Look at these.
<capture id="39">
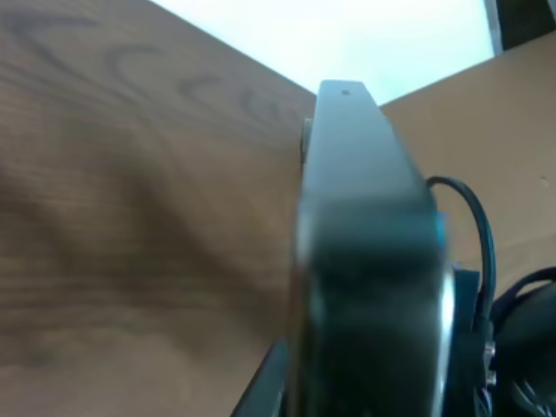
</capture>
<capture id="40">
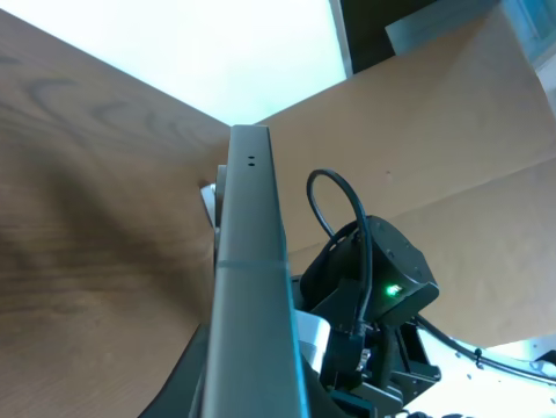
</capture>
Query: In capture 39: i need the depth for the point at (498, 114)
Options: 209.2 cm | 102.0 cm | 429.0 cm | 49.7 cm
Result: 102.0 cm
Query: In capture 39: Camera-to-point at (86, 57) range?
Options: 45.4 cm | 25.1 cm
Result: 45.4 cm
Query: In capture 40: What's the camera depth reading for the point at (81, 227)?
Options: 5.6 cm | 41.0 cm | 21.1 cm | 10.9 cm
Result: 41.0 cm
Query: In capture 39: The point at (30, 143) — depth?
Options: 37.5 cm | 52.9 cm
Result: 37.5 cm
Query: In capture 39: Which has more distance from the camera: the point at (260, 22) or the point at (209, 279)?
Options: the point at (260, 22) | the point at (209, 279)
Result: the point at (260, 22)
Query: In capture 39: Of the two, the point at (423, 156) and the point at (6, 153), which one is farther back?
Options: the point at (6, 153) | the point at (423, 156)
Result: the point at (423, 156)
